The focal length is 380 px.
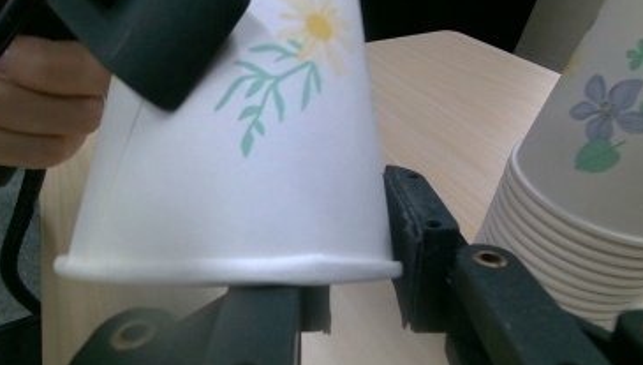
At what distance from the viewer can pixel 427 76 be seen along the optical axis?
1.573 ft

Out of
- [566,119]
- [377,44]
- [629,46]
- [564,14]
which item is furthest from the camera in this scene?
[564,14]

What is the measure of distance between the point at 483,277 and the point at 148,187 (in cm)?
6.0

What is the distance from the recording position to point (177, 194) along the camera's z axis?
0.219 ft

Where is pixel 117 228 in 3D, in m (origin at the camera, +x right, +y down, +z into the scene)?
(-0.037, 0.008, 0.069)

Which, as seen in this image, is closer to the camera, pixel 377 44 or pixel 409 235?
pixel 409 235

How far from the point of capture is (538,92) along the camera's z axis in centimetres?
46.1

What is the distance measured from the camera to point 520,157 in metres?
0.164

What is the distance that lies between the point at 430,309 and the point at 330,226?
27mm

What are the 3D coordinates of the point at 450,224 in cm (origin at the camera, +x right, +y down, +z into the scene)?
(2.6, 0.8, 7.7)

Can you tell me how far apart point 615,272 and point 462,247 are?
10.8cm

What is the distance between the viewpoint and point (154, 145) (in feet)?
0.221

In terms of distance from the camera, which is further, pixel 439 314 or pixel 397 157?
pixel 397 157

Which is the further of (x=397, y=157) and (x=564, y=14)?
(x=564, y=14)

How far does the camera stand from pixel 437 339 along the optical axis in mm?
208

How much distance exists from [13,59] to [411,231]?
0.151 m

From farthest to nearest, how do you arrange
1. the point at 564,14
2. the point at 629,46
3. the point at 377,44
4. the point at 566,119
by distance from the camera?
the point at 564,14 > the point at 377,44 > the point at 566,119 > the point at 629,46

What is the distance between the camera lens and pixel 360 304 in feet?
0.731

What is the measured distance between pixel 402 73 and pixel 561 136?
0.368 meters

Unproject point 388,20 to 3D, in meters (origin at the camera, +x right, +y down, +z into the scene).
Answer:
(0.164, -0.399, 0.931)

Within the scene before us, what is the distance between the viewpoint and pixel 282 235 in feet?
0.222

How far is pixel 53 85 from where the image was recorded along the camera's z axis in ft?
0.477

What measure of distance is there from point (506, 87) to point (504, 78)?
2.9 centimetres
